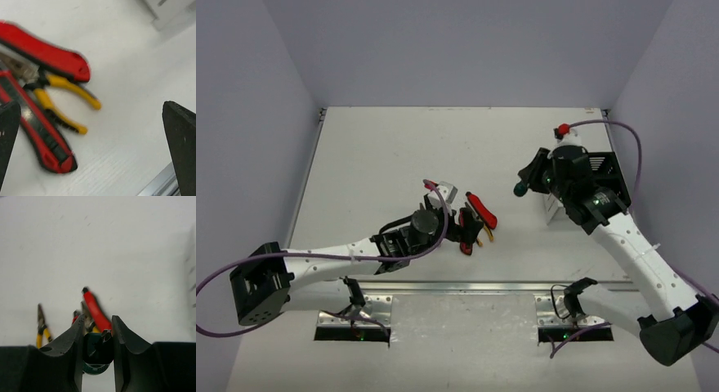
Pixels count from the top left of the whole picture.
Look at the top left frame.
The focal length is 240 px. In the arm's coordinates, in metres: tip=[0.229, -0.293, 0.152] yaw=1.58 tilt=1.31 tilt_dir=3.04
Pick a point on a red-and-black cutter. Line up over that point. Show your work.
Red-and-black cutter: pixel (31, 125)
Spot straight below the gripper: (49, 140)
Gap right in the picture: about -0.023 m
Gap up in the picture: about 0.015 m
Picture right, in the arm's axes = (cos(yaw), sin(yaw)) = (cos(1.58), sin(1.58)) = (-0.009, 1.000)
Picture up, in the arm's axes = (-sin(yaw), cos(yaw)) = (-1.000, -0.009)
Move = gap right * picture right + gap up * picture up = -0.023 * (-0.009, 1.000) + 0.015 * (-1.000, -0.009) = (-0.015, -0.023) m
Goal = tip + move = (0.229, -0.293) + (-0.015, -0.023) = (0.214, -0.316) m
Length of the move = sqrt((-0.015)^2 + (-0.023)^2) = 0.027 m
Lined up to begin with (within 0.02 m)? 0.027 >= 0.02, so no
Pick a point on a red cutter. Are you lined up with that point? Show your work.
Red cutter: pixel (38, 50)
Spot straight below the gripper: (49, 140)
Gap right in the picture: about -0.024 m
Gap up in the picture: about 0.110 m
Picture right, in the arm's axes = (cos(yaw), sin(yaw)) = (cos(1.58), sin(1.58)) = (-0.009, 1.000)
Picture up, in the arm's axes = (-sin(yaw), cos(yaw)) = (-1.000, -0.009)
Move = gap right * picture right + gap up * picture up = -0.024 * (-0.009, 1.000) + 0.110 * (-1.000, -0.009) = (-0.110, -0.025) m
Goal = tip + move = (0.229, -0.293) + (-0.110, -0.025) = (0.119, -0.318) m
Length of the move = sqrt((-0.110)^2 + (-0.025)^2) = 0.113 m
Lined up (within 0.02 m)? 0.113 >= 0.02, so no
